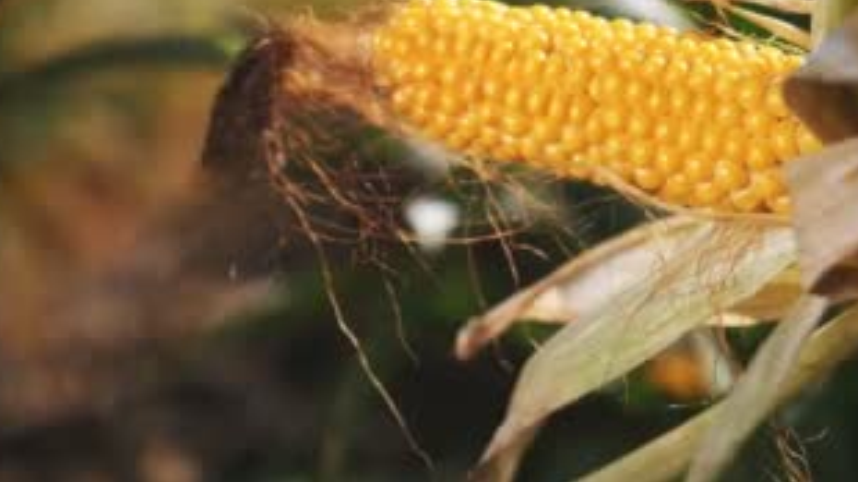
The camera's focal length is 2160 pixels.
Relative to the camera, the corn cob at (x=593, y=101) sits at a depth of 0.58 metres.
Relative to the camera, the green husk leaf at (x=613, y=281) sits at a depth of 0.63 metres.
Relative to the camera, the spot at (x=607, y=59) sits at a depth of 0.58 metres.
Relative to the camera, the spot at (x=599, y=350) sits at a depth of 0.59 metres.
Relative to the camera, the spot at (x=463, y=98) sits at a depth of 0.61 metres.
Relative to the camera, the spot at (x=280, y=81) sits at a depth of 0.66 metres.
